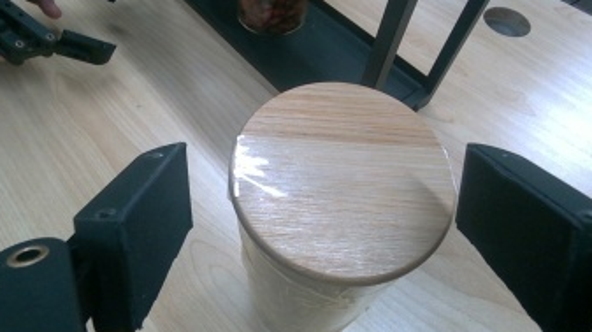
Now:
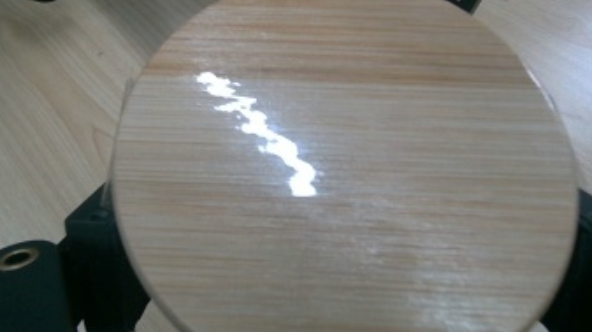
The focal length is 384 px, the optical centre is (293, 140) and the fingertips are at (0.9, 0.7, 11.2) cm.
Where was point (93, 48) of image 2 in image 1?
[133, 101]
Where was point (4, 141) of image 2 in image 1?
[58, 174]
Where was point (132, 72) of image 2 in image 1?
[166, 122]
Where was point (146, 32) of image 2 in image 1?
[177, 90]
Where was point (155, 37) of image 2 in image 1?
[184, 95]
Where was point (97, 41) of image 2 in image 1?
[136, 96]
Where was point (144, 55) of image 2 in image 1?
[176, 109]
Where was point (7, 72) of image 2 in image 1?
[62, 119]
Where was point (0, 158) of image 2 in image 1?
[55, 188]
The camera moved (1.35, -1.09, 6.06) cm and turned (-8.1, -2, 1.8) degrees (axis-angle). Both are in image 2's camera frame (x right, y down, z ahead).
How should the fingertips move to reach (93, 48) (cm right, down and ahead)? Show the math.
Same point in image 1: (133, 101)
Lens distortion: small
Without the rotation = (133, 101) rotated by (8.1, 2, -1.8) degrees = (143, 51)
Shift in x = 143 - 93 = 50 px
Pixels from centre = 143 - 293 = -150 px
Depth = (focal length · move right - pixels from centre · move ahead) / shift = (384 · 1.35 - (-150) · 6.06) / 50 = (518.4 - (-909)) / 50 = 1427.4 / 50 = 28.5 cm
Right of the camera = (x - centre x) · depth / focal length = (93 - 293) · 28.5 / 384 = -14.8 cm
Down from the camera = (y - centre y) · depth / focal length = (48 - 140) · 28.5 / 384 = -6.8 cm
Offset = (right, down, depth) - fingertips = (-14.8, -6.8, 28.5) - (0.9, 0.7, 11.2) = (-15.7, -7.5, 17.3) cm
Would closing now pinch that exact spot? no
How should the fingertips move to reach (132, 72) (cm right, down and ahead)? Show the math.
Same point in image 1: (166, 122)
Lens distortion: small
Without the rotation = (166, 122) rotated by (8.1, 2, -1.8) degrees = (177, 71)
Shift in x = 177 - 132 = 45 px
Pixels from centre = 177 - 293 = -116 px
Depth = (focal length · move right - pixels from centre · move ahead) / shift = (384 · 1.35 - (-116) · 6.06) / 45 = (518.4 - (-702.96)) / 45 = 1221.36 / 45 = 27.1 cm
Right of the camera = (x - centre x) · depth / focal length = (132 - 293) · 27.1 / 384 = -11.4 cm
Down from the camera = (y - centre y) · depth / focal length = (72 - 140) · 27.1 / 384 = -4.8 cm
Offset = (right, down, depth) - fingertips = (-11.4, -4.8, 27.1) - (0.9, 0.7, 11.2) = (-12.3, -5.5, 15.9) cm
Would closing now pinch that exact spot? no
